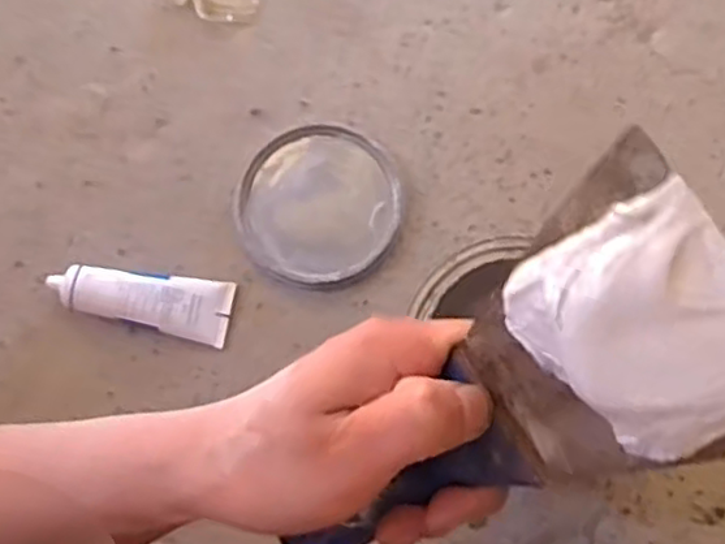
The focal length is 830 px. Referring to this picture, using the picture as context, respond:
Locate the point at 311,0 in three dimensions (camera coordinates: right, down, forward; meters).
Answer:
(-0.047, -0.251, 0.744)

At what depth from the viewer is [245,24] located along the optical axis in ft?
2.447

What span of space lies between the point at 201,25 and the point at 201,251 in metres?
0.210

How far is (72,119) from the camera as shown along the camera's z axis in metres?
0.735

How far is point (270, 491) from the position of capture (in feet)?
0.897

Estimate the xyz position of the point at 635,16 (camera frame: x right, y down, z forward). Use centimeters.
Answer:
(25.7, -24.1, 75.2)

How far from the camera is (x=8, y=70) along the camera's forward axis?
75.5 centimetres

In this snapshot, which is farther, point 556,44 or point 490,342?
point 556,44

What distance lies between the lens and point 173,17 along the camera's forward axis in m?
0.749

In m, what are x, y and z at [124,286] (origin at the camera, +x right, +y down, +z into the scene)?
(-0.197, 0.011, 0.691)

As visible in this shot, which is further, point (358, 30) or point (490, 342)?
point (358, 30)

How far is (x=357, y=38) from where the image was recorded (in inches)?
29.10

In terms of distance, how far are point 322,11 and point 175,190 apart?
0.693ft

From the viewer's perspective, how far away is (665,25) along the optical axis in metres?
0.750

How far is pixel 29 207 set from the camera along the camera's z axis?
28.63 inches

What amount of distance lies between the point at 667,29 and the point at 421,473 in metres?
0.596

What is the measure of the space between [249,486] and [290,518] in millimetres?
17

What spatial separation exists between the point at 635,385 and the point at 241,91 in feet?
1.899

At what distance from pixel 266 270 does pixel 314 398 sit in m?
0.428

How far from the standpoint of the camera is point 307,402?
279mm
